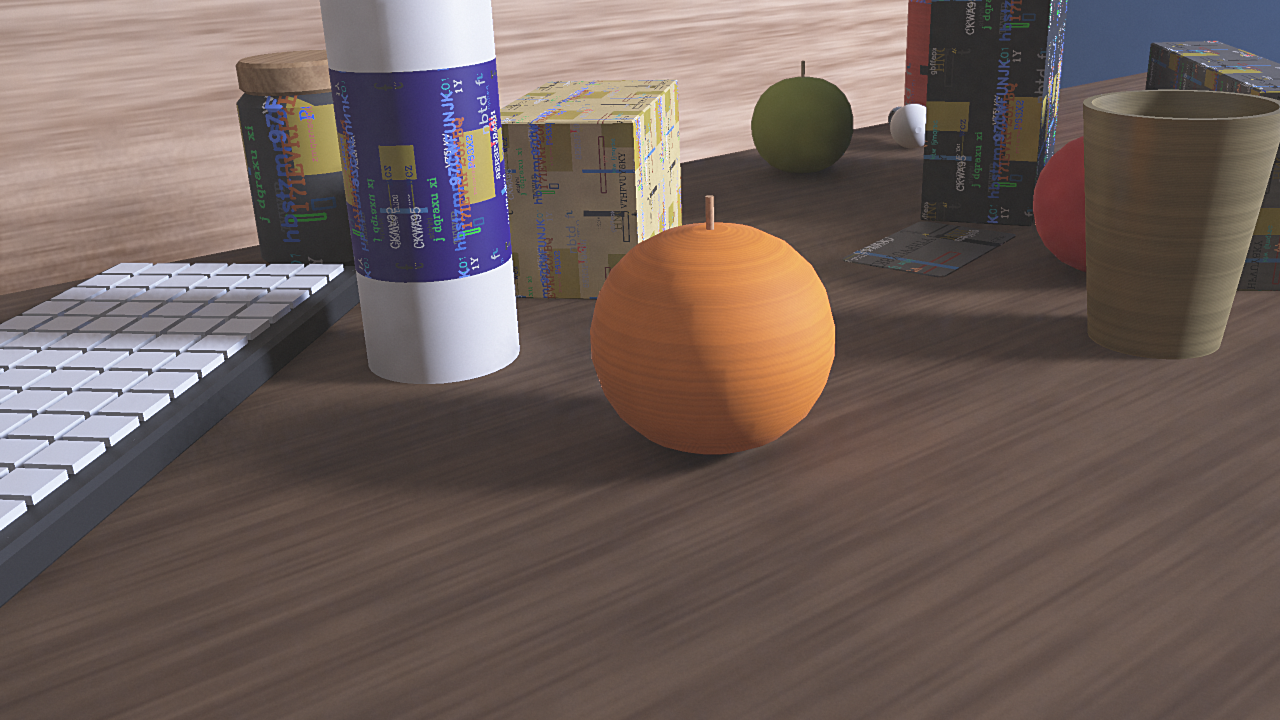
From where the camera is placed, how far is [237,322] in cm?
45.7

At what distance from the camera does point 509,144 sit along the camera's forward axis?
50.1 cm

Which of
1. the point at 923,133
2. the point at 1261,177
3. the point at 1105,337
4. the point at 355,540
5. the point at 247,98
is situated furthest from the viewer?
the point at 923,133

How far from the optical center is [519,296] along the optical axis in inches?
20.71

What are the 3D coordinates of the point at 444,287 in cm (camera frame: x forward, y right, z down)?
(42.1, -7.2, -2.7)

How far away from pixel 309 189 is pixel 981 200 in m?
0.345

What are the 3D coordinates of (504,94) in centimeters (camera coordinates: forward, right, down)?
(108.8, -12.8, -25.1)

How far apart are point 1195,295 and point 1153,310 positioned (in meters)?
0.015

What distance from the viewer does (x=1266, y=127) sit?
39.1 centimetres

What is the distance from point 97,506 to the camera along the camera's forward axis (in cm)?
33.7

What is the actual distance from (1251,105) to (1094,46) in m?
3.834

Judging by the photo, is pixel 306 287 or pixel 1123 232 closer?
pixel 1123 232

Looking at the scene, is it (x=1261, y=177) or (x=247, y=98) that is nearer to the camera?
(x=1261, y=177)

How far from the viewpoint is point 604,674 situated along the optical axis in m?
0.264

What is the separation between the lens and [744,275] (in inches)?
13.11

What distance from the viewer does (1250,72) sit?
1.682 feet

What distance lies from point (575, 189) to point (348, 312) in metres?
0.117

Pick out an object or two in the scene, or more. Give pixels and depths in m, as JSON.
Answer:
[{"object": "bulb", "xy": [908, 125], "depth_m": 0.792}, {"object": "jar", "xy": [293, 158], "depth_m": 0.549}]
